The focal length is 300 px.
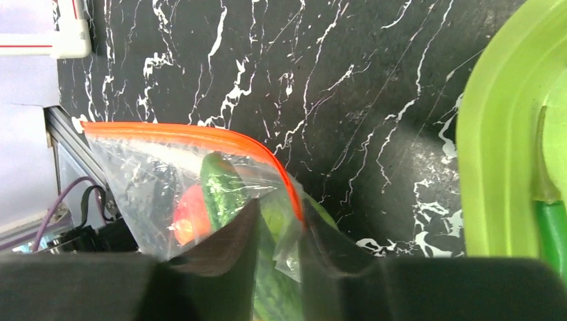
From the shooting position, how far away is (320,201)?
271 mm

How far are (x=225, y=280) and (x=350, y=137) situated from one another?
19.0 cm

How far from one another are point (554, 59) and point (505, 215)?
3.21 inches

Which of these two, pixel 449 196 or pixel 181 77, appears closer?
pixel 449 196

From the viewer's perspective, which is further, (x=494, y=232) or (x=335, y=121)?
(x=335, y=121)

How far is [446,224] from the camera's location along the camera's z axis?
0.695 ft

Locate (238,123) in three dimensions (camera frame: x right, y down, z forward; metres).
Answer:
(-0.046, -0.037, 0.302)

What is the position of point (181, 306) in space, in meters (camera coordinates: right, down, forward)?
(-0.016, 0.023, 0.046)

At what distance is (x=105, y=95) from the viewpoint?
44.4 centimetres

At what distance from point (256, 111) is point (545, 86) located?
0.677ft

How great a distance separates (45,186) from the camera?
0.680 meters

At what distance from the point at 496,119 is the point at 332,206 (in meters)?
0.157

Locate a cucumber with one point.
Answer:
[219, 188]

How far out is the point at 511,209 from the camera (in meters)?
0.155

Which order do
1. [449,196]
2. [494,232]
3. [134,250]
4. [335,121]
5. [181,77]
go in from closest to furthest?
[494,232] < [449,196] < [335,121] < [181,77] < [134,250]

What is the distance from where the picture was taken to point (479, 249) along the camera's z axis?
5.18 inches

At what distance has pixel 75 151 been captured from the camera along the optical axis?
0.581 metres

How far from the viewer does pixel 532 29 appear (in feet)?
0.337
